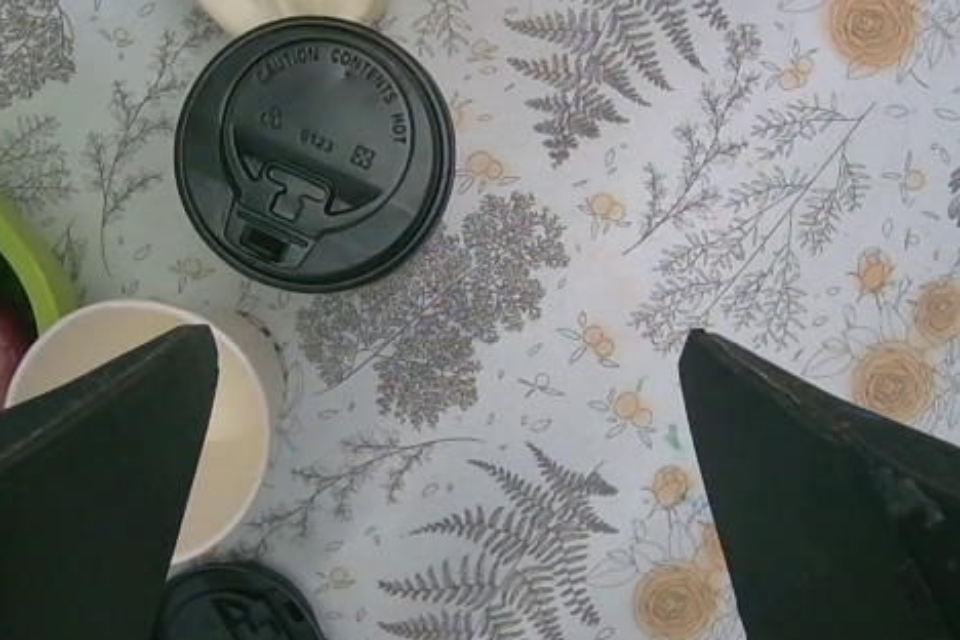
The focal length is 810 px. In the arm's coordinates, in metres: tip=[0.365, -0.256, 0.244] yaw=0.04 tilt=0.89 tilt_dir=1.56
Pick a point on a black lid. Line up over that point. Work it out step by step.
Black lid: pixel (314, 140)
Where the gripper would land: (424, 295)
Gap right in the image ~ -0.037 m
Gap up in the image ~ 0.054 m
Image right, in the arm's axes = (cos(yaw), sin(yaw)) = (cos(0.04), sin(0.04)) = (0.999, 0.040)
Image up, in the arm's axes = (-sin(yaw), cos(yaw)) = (-0.040, 0.999)
Move = gap right * image right + gap up * image up = -0.037 * (0.999, 0.040) + 0.054 * (-0.040, 0.999) = (-0.039, 0.052) m
Target = tip + move = (0.365, -0.256) + (-0.039, 0.052) = (0.326, -0.204) m
Distance to move = sqrt((-0.039)**2 + 0.052**2) = 0.065 m
Lined up already (within 0.02 m)? 0.065 >= 0.02, so no
